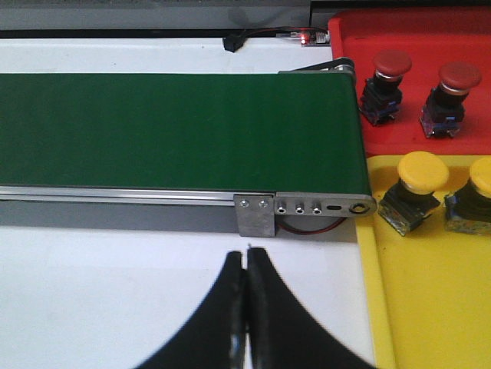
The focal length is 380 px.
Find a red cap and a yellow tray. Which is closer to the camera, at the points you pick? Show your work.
Red cap: pixel (393, 63), depth ≈ 38.3 cm
Yellow tray: pixel (428, 276), depth ≈ 32.6 cm
Compare the depths: 32.6 < 38.3
Closer: yellow tray
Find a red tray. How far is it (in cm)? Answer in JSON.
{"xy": [439, 36], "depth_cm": 52.1}
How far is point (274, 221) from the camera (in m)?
0.332
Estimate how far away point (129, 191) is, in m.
0.317
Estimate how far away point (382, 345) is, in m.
0.273
